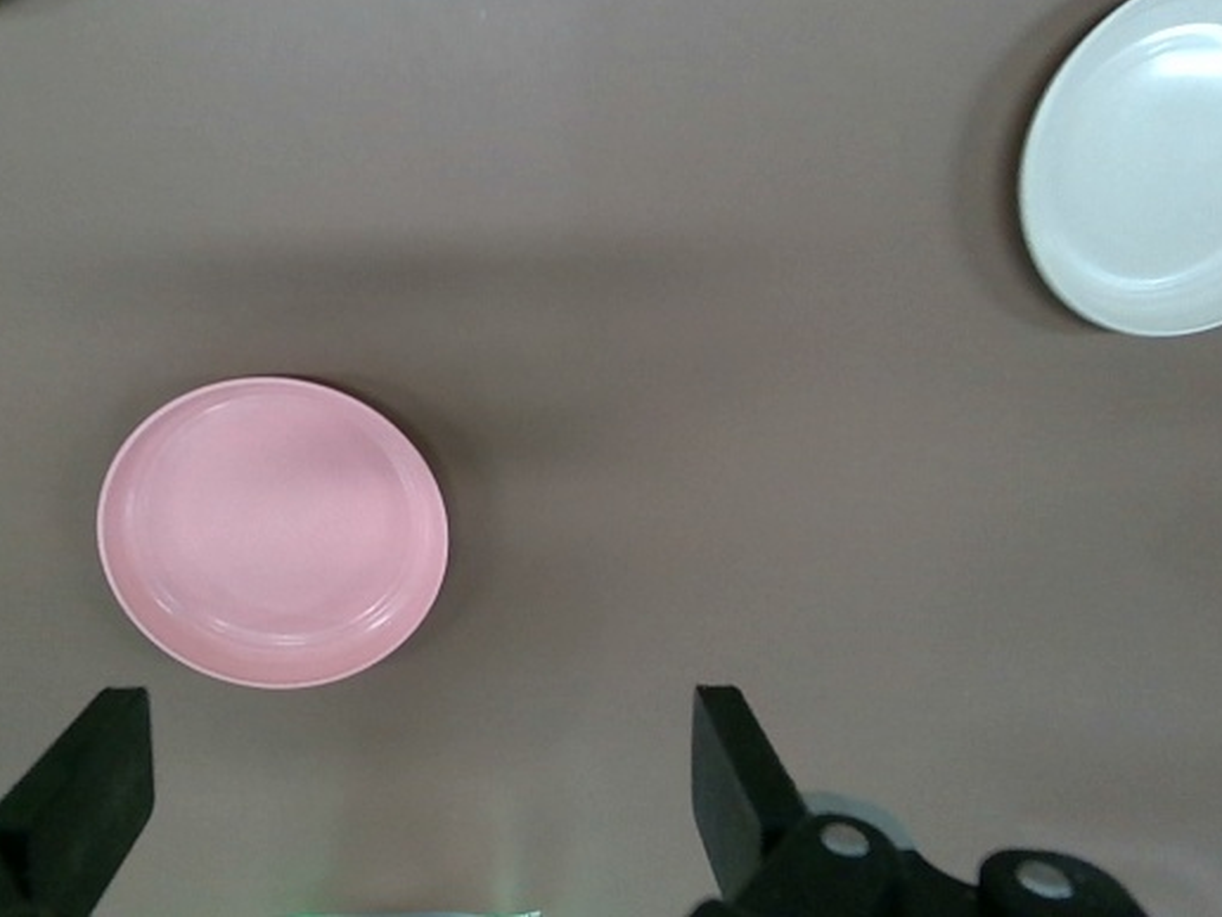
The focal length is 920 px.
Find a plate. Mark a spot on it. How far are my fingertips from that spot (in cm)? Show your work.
Where the fingertips would meet: at (425, 705), depth ≈ 16.4 cm
Plate: at (273, 536), depth ≈ 54.7 cm
Ahead = object depth - fingertip depth = 54.7 - 16.4 = 38.3 cm
Right of the fingertips ≈ -11.5 cm
Down from the fingertips ≈ 4.4 cm
Total distance = sqrt(ahead^2 + right^2 + down^2) = sqrt(38.3^2 + (-11.5)^2 + 4.4^2) = 40.2 cm
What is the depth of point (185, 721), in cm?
58.6
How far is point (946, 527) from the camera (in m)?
0.571
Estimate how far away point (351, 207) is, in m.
0.494
